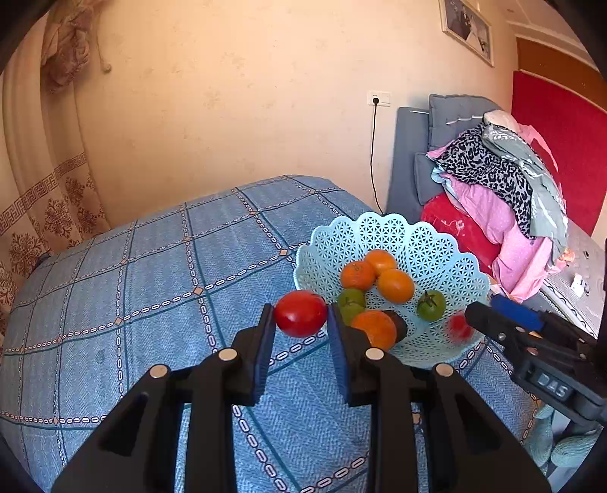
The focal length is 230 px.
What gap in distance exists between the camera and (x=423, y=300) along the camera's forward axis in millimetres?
217

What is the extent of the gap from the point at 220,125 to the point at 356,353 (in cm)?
107.8

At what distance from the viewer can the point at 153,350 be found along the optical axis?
0.209m

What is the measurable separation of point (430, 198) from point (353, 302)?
1357 mm

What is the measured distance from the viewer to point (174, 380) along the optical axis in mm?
67

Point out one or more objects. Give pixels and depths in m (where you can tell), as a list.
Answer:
- pale blue lattice basket [429,234]: 0.280 m
- dark fruit [398,322]
- blue checked cloth [152,284]: 0.281 m
- blurred red tomato [459,326]

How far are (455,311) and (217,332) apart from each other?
26.5 centimetres

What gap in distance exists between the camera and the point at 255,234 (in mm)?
363

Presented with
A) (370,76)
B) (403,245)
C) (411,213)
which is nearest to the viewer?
(403,245)

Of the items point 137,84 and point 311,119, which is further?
point 311,119

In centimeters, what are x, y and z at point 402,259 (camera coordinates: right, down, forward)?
(13.7, 1.2, 29.5)

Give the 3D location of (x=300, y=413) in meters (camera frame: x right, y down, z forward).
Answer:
(0.000, 0.142, 0.169)

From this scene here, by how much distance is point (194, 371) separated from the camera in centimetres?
6.8

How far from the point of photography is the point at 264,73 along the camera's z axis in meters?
0.823

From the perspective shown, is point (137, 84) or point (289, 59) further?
point (289, 59)

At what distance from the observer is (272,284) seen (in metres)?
0.282

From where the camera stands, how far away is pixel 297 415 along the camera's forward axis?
167 mm

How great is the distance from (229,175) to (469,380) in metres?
1.137
